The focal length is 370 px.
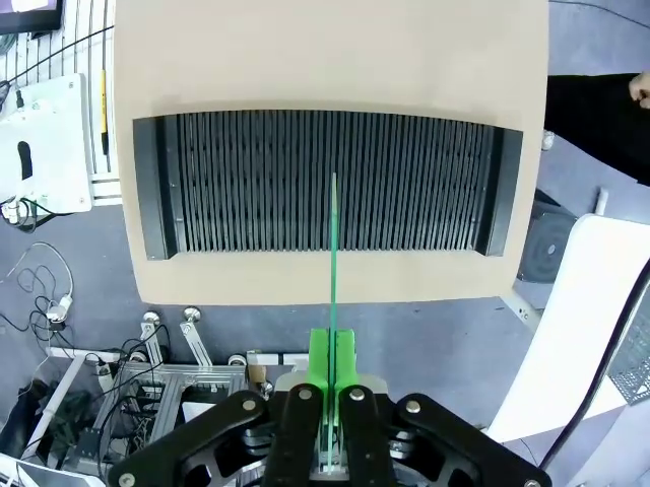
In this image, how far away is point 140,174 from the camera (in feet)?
1.266

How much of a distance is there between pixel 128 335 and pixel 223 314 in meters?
0.517

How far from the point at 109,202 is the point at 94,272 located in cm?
107.7

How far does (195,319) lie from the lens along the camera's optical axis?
1.521 metres

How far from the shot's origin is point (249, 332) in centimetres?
161.2

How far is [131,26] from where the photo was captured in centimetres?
34.9

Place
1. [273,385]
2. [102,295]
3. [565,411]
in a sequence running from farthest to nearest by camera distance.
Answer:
[273,385], [102,295], [565,411]

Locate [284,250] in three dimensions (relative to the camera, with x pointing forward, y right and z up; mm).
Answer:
(472, -52, 4)

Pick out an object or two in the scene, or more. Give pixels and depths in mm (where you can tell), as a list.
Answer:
- BCB [334,255]
- black slotted rack [255,183]: 430 mm

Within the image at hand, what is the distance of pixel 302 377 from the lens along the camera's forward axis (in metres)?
0.131

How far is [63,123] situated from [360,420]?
2.153 ft

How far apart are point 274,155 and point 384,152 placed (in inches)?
5.27

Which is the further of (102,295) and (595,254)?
(102,295)

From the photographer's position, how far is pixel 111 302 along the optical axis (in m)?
1.476

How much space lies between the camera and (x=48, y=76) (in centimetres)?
45.7

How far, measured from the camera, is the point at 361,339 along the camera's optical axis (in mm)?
1701

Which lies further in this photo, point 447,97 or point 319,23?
point 447,97

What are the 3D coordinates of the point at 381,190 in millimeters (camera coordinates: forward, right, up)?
(451, 72, 80)
